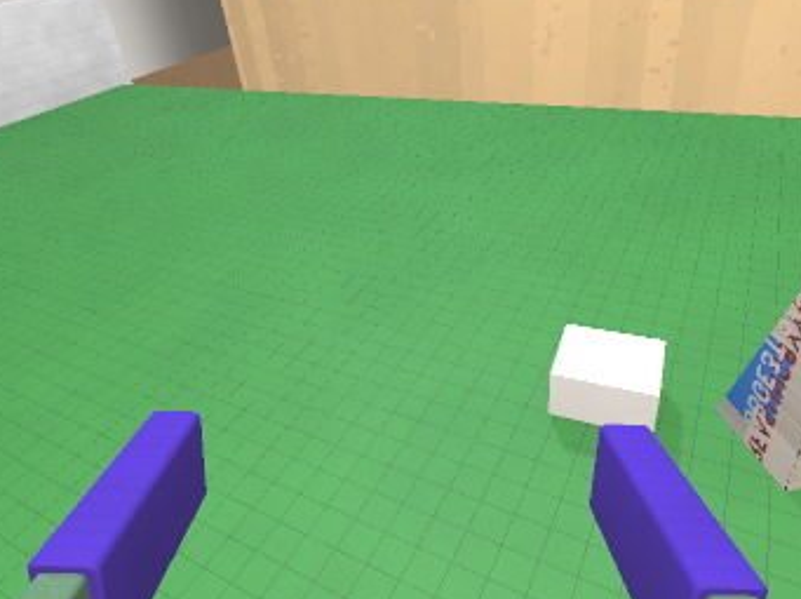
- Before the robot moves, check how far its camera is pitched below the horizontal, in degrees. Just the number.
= 35
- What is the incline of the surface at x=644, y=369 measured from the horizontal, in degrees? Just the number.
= 0
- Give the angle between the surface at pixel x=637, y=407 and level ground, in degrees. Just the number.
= 90
